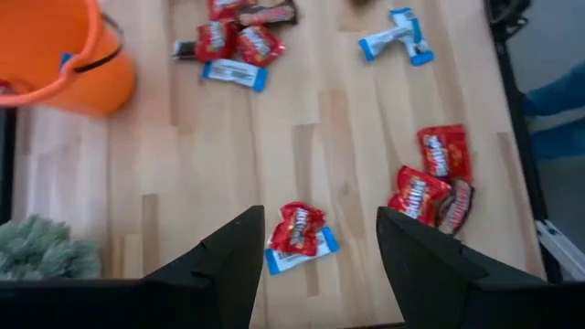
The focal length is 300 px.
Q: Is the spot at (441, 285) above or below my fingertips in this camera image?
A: below
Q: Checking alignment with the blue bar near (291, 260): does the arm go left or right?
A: left
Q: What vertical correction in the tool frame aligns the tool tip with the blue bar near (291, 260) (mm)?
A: down: 191 millimetres
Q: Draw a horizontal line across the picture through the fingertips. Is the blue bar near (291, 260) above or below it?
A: below
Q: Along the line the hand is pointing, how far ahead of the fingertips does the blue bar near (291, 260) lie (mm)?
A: around 225 millimetres
